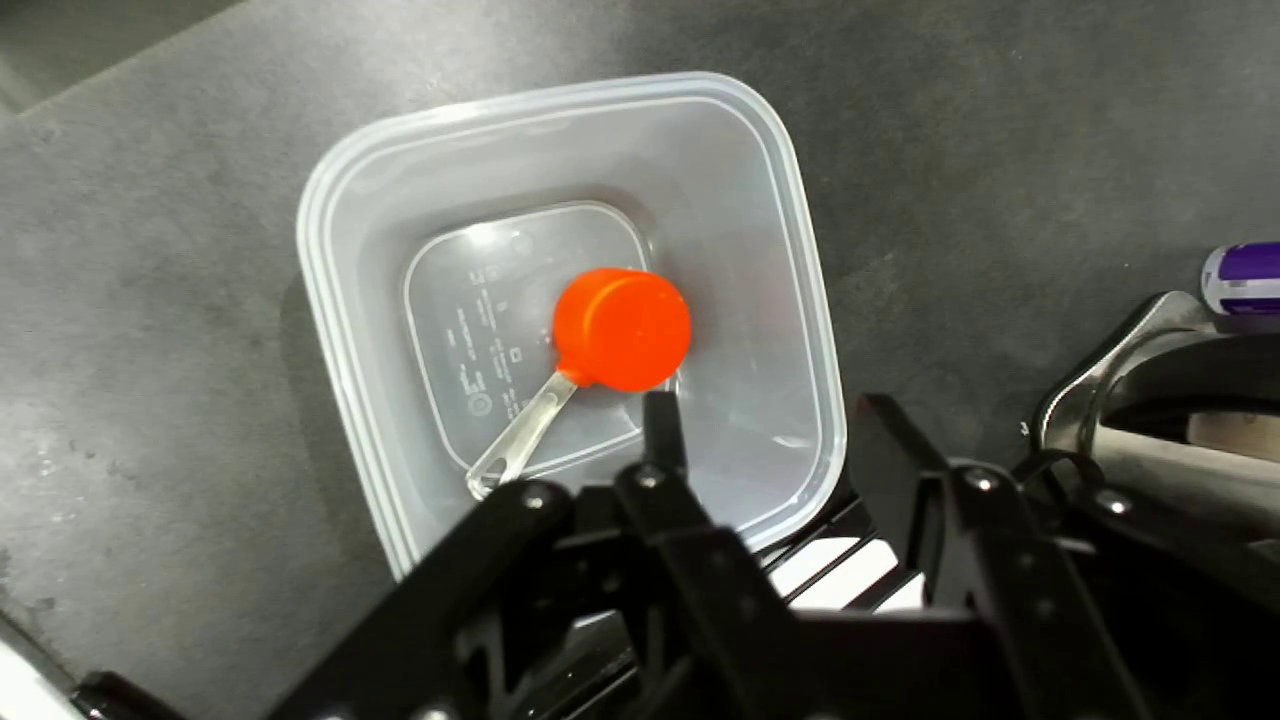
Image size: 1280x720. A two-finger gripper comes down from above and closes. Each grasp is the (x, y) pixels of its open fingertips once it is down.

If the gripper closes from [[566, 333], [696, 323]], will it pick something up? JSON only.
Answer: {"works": false, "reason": "blocked"}

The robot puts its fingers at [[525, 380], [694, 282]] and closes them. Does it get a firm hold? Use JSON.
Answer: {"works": false, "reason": "blocked"}

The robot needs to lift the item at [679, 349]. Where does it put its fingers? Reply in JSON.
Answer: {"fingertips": [[601, 409], [620, 248]]}

